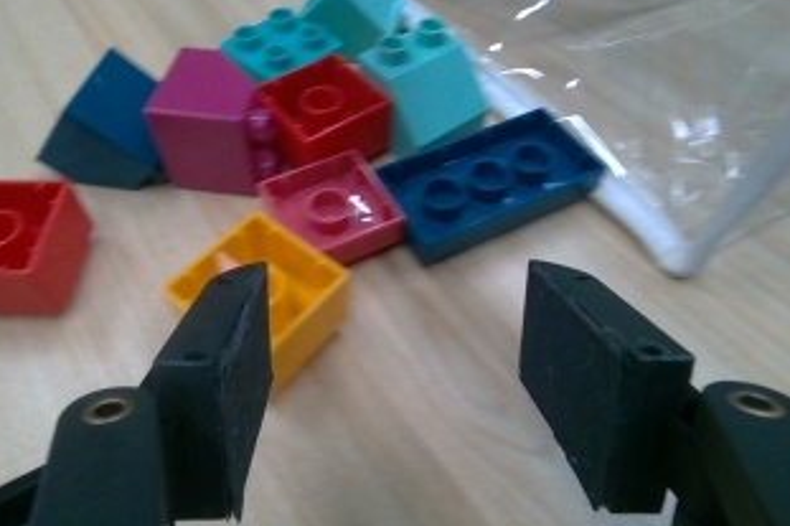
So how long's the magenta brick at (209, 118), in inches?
1.8 inches, roughly.
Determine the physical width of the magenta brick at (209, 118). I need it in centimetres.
That'd be about 3.3 centimetres.
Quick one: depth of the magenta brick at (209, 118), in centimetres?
About 15.2 centimetres from the camera.
